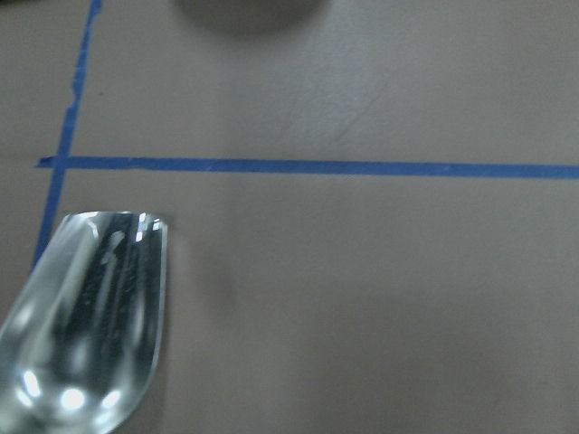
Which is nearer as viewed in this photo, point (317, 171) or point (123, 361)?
point (123, 361)

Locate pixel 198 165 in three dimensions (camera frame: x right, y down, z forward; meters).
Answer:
(-0.068, -0.037, 0.309)

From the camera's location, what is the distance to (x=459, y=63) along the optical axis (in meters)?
0.319

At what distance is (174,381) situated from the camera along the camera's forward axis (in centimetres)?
27.2

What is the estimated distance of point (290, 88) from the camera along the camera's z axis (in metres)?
0.321

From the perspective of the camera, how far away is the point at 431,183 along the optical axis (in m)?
0.297

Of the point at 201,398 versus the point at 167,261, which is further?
the point at 167,261

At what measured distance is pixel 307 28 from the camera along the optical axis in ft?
1.095

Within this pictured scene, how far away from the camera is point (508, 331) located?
0.884 ft

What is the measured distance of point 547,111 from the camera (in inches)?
12.03

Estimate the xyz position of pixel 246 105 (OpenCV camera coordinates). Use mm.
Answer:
(-34, -84, 320)

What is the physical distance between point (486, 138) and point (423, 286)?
118 millimetres

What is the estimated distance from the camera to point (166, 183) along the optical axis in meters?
0.307

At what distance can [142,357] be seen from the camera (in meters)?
0.272

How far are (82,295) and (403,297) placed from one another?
211 millimetres

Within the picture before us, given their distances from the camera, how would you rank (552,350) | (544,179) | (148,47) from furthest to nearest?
(148,47) > (544,179) > (552,350)

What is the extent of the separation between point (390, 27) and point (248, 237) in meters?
0.200

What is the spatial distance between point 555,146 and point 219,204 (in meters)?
0.244

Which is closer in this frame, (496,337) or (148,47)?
(496,337)

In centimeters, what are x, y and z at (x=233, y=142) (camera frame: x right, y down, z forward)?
(-4.2, -5.5, 31.2)

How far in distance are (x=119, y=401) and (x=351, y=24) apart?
32.0cm

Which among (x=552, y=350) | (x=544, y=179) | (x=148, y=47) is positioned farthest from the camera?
(x=148, y=47)

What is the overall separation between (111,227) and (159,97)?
0.109 m
